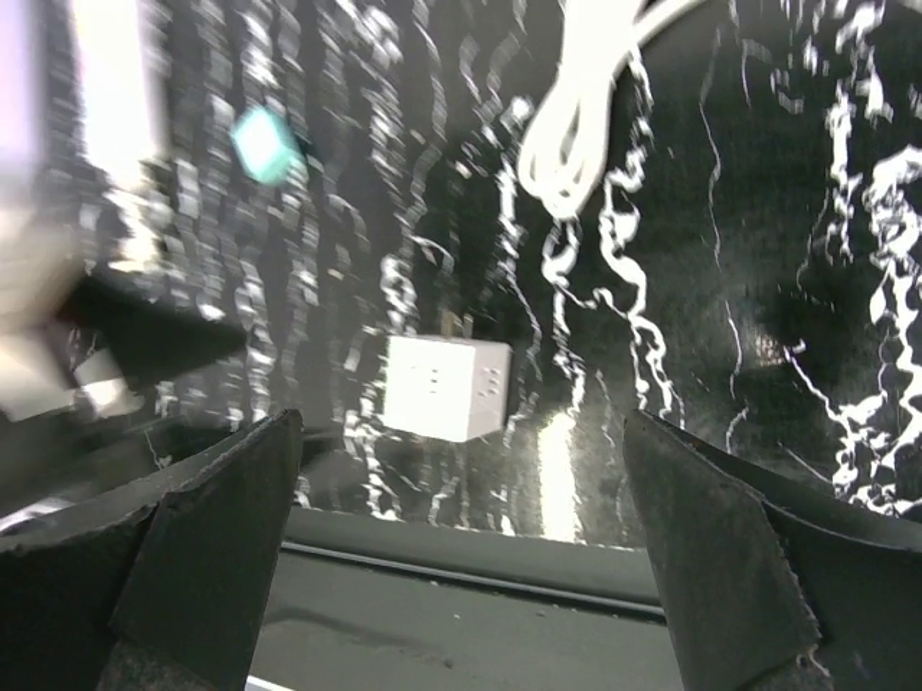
If the arm must stay on the far side of the white plug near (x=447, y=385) from the cube near (x=267, y=147), which side of the white plug should it be on, right or left?
Right.
To push the white plug toward the cube near (x=267, y=147), should I put my hand on the left or right side of the white plug, as seen from the camera?
Right.
